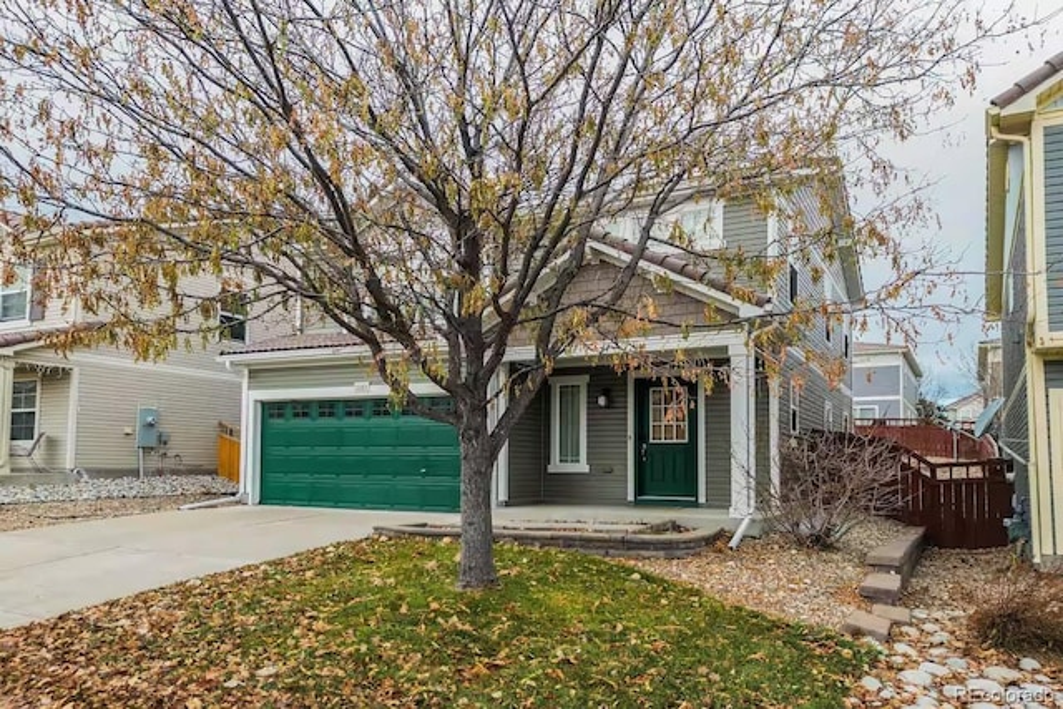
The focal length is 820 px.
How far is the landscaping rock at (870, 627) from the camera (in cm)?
630.5
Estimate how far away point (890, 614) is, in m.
6.809
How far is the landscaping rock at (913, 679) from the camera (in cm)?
550.2
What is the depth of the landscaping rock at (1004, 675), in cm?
560.9
